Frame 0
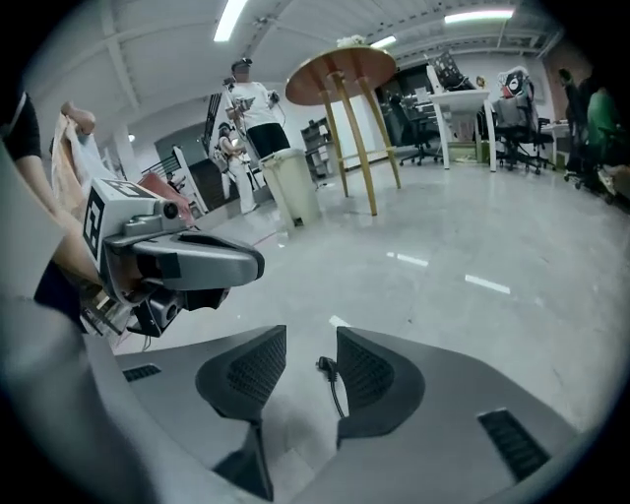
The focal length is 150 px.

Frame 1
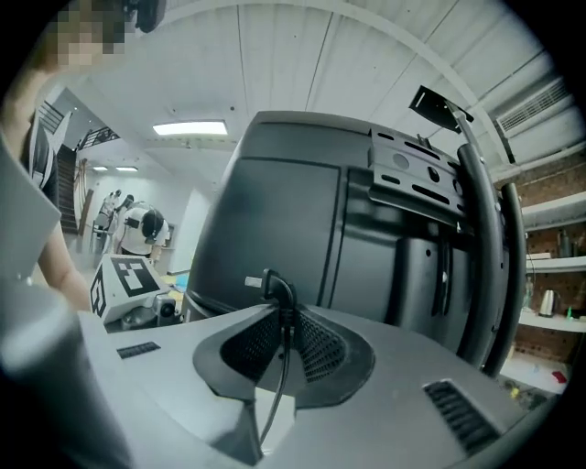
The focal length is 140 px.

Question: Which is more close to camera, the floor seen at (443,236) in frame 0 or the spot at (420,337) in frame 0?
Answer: spot at (420,337) in frame 0

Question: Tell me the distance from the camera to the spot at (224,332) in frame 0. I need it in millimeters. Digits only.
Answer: 334

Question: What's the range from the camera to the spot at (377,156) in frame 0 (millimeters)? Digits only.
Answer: 3621

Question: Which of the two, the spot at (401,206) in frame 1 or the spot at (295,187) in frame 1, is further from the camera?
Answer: spot at (295,187) in frame 1

